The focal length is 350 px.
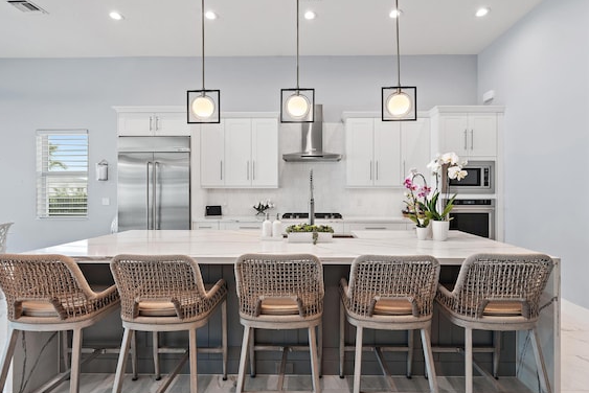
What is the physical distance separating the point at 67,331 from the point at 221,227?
238 cm

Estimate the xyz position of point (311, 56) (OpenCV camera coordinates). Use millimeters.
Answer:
(246, -2025, 5108)

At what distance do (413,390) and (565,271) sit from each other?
2.30 metres

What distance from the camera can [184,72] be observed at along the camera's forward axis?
5.22 meters

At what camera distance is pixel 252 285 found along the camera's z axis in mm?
1746

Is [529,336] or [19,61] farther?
[19,61]

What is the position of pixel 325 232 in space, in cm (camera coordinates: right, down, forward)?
(22, 25, 244)

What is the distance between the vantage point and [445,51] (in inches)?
194

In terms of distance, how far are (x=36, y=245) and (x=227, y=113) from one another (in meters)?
3.54

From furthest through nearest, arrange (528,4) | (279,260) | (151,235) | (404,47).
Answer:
(404,47) > (528,4) > (151,235) > (279,260)

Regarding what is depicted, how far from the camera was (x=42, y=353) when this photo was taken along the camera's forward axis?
7.27 ft

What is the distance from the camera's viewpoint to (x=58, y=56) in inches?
208

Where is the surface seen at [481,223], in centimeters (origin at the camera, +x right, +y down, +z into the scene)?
(239, 34, 442)

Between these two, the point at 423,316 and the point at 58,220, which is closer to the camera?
the point at 423,316

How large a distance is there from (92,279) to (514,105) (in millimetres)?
4672

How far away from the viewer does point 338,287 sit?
225 centimetres

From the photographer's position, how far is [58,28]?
4.40 m

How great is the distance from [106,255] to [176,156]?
2.73m

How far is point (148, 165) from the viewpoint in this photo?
14.8 feet

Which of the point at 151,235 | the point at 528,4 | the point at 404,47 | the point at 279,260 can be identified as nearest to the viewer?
the point at 279,260

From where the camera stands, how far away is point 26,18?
415cm

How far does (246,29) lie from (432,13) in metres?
2.18

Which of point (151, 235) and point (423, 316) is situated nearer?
point (423, 316)
